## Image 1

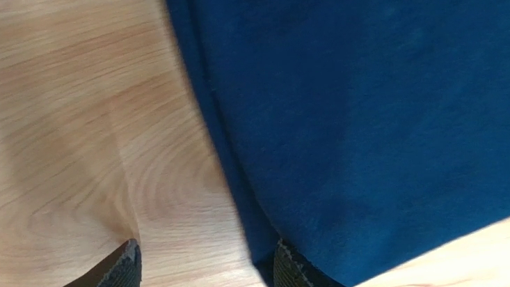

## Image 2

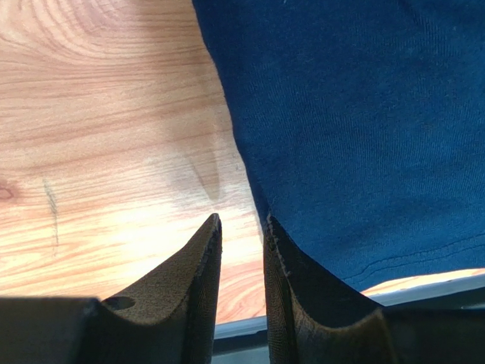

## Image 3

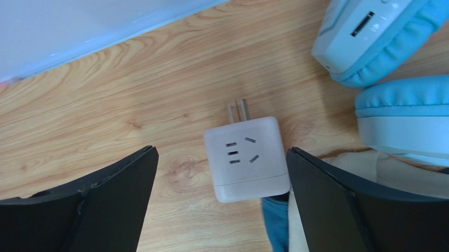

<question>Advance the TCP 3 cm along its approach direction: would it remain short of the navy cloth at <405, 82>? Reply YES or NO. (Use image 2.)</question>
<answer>NO</answer>
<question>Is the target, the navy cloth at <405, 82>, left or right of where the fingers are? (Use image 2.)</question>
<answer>Right</answer>
